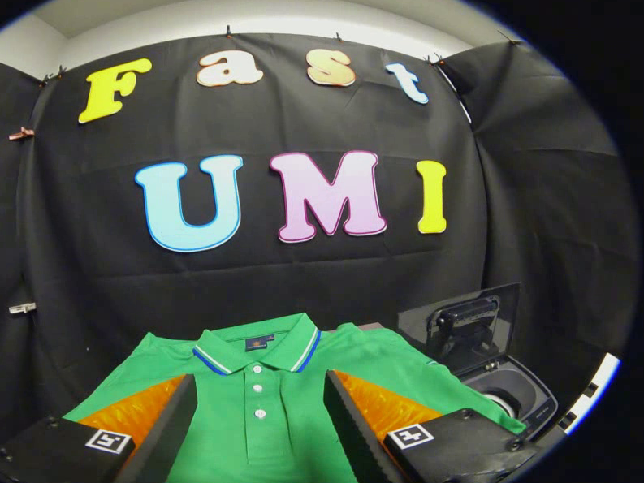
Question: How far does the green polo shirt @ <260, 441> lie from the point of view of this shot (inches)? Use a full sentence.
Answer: The distance between the lens and the green polo shirt @ <260, 441> is 5.3 inches.

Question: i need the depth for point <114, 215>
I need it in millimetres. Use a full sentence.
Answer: The distance between the lens and point <114, 215> is 630 millimetres.

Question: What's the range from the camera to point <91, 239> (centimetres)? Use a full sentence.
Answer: The distance from the camera to point <91, 239> is 60.3 centimetres.

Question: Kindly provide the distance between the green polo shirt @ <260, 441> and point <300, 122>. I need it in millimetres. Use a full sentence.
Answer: As the crow flies, the green polo shirt @ <260, 441> to point <300, 122> is 911 millimetres.

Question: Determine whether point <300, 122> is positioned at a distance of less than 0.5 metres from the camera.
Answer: No.

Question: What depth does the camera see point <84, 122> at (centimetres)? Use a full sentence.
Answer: The range from the camera to point <84, 122> is 55.9 centimetres.

